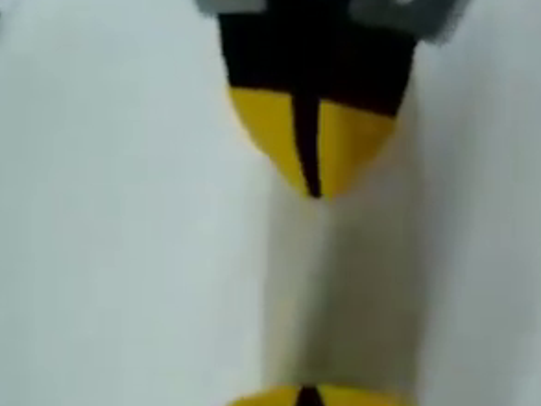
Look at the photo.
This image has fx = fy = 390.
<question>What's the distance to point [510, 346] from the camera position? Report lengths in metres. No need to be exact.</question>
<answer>Approximately 0.13m.</answer>
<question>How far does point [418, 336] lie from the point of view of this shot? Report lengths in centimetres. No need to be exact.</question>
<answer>Approximately 14cm.</answer>
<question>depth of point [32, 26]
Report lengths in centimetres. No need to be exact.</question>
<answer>Approximately 28cm.</answer>
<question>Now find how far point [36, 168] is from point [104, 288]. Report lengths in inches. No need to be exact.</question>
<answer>Approximately 4in.</answer>
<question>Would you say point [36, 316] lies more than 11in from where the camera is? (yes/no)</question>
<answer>No.</answer>
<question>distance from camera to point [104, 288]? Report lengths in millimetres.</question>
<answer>Approximately 182mm.</answer>
